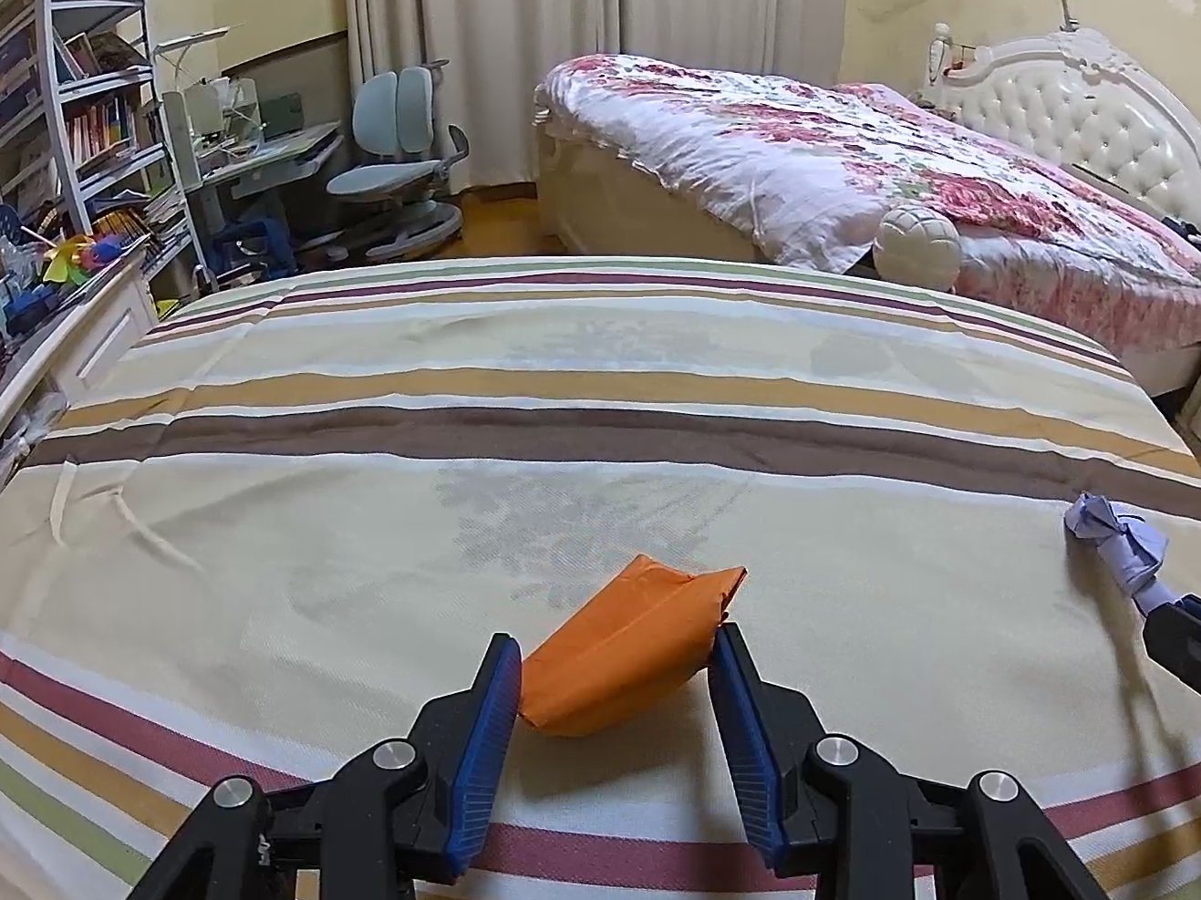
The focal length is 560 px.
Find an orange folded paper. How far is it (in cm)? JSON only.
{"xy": [605, 671], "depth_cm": 11.2}
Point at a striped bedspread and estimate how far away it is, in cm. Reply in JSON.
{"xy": [605, 407], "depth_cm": 21.6}
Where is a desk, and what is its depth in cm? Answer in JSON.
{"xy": [268, 160], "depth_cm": 128.4}
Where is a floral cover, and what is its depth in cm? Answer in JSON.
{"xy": [879, 160], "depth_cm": 59.1}
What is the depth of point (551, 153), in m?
1.652
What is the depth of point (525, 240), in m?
1.987
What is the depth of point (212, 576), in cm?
15.8
